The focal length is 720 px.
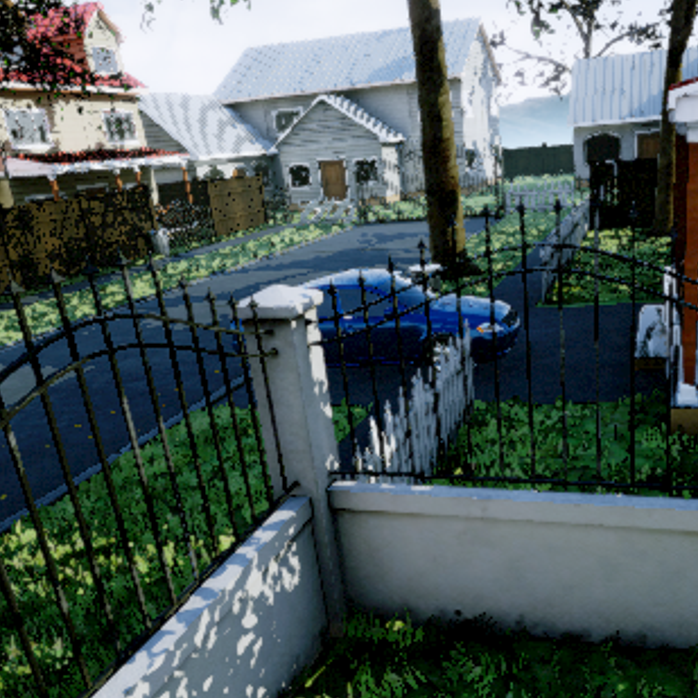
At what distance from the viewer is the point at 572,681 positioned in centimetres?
409

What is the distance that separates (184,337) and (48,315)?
562 centimetres

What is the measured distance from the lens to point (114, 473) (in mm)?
8670

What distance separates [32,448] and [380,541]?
6.96 m

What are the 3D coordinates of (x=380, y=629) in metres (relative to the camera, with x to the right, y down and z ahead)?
(0.24, 1.99, 4.98)

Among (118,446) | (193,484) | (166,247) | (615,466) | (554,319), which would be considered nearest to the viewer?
(615,466)

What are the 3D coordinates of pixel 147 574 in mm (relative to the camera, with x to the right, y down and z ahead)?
(-1659, 1932, 6270)

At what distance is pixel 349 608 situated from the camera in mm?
5196

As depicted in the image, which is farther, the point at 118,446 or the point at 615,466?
the point at 118,446

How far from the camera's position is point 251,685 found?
166 inches

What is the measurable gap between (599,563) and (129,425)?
2890 millimetres

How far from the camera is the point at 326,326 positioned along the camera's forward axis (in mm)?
11184

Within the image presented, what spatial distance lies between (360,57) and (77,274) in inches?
1007

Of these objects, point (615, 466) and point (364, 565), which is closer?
point (364, 565)

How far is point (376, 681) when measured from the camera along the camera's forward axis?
4.60 meters

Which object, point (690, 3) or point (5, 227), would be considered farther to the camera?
point (5, 227)

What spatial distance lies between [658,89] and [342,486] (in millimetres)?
38912

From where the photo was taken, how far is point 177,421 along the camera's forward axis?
414 inches

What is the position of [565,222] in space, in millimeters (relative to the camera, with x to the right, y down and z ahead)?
(5352, -3048, 17341)

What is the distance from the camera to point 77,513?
3.14m

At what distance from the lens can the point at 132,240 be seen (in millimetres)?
27778

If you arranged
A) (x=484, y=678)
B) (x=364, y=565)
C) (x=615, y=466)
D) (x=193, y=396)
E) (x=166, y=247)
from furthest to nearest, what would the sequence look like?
1. (x=166, y=247)
2. (x=193, y=396)
3. (x=615, y=466)
4. (x=364, y=565)
5. (x=484, y=678)

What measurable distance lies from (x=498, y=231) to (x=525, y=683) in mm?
23193
